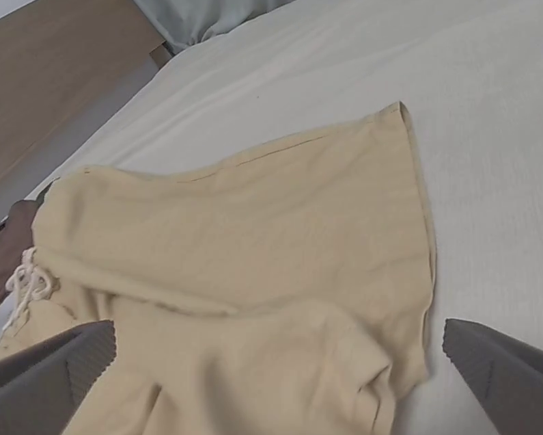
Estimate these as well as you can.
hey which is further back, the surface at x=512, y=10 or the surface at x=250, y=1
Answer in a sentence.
Of the surface at x=512, y=10 and the surface at x=250, y=1, the camera is farther from the surface at x=250, y=1.
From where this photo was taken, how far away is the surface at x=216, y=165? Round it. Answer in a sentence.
From the viewpoint of this photo, the surface at x=216, y=165 is 41 centimeters away.
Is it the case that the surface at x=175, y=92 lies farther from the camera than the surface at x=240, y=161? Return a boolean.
True
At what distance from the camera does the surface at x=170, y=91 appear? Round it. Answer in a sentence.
The camera is separated from the surface at x=170, y=91 by 85 centimeters.
